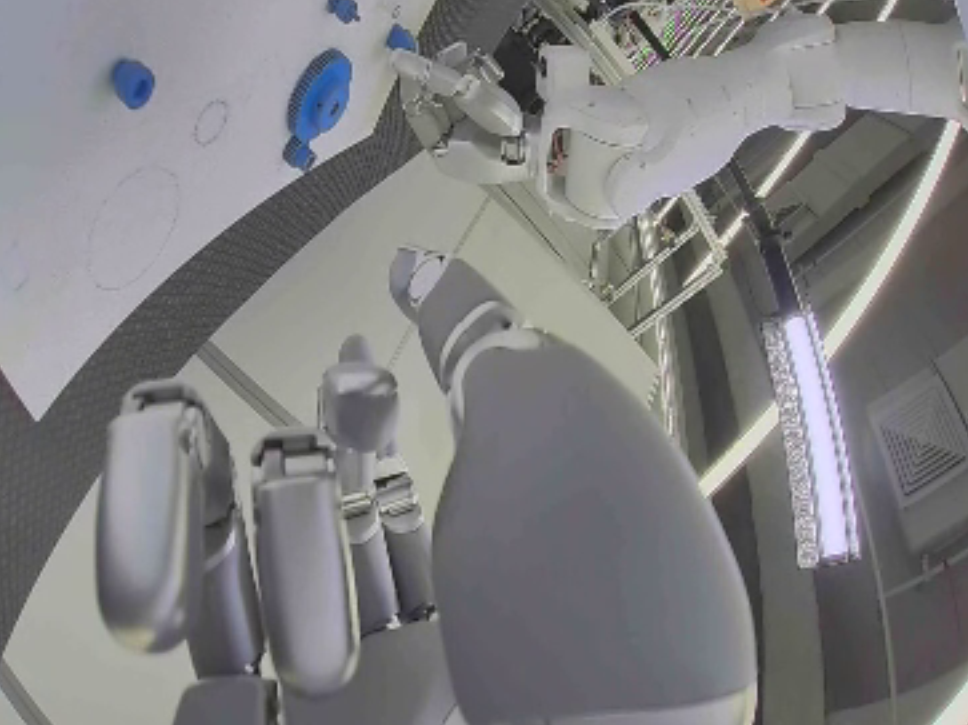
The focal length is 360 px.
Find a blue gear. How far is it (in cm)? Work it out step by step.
Position in the image: (318, 97)
Endpoints: (300, 137), (342, 53)
Size in the image = √((342 − 300)² + (137 − 53)²) = 94 px
Physical size ≈ 6.0 cm
Distance = focal length × physical size ÷ size in the image = 360 × 6.0 ÷ 94 = 23.0 cm
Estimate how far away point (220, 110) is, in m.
0.153
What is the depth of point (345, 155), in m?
0.376
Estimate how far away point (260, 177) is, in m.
0.241
